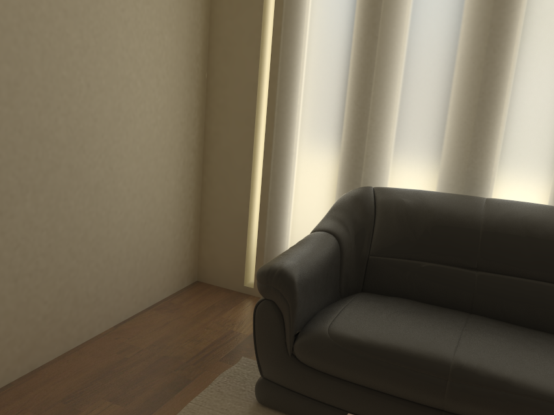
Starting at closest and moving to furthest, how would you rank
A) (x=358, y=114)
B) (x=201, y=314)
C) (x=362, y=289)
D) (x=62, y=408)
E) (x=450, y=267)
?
1. (x=62, y=408)
2. (x=450, y=267)
3. (x=362, y=289)
4. (x=358, y=114)
5. (x=201, y=314)

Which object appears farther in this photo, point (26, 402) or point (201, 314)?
point (201, 314)

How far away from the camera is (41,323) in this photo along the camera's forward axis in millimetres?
2665

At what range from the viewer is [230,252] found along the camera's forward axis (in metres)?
3.67

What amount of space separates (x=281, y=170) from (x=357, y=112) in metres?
0.58

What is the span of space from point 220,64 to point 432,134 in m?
1.33

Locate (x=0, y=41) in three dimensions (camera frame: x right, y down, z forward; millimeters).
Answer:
(-1042, -625, 2211)

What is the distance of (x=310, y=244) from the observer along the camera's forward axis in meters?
2.66

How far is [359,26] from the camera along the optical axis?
302 centimetres

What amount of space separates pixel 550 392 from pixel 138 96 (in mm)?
2281

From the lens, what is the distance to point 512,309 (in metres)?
2.51

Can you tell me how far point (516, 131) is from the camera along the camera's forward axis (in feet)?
9.12

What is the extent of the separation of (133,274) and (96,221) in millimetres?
468

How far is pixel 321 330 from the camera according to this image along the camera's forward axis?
7.65 feet

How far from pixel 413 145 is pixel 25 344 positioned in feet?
6.87

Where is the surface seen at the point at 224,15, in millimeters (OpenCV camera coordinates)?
(-303, -1121, 3370)

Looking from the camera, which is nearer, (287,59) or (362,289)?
(362,289)

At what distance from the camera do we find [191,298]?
11.6 ft

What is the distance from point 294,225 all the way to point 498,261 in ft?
4.14

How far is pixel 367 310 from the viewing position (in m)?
2.46

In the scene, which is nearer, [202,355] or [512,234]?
[512,234]

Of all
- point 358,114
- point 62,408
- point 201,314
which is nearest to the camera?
point 62,408

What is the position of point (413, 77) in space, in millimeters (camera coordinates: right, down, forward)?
(701, -673, 2948)
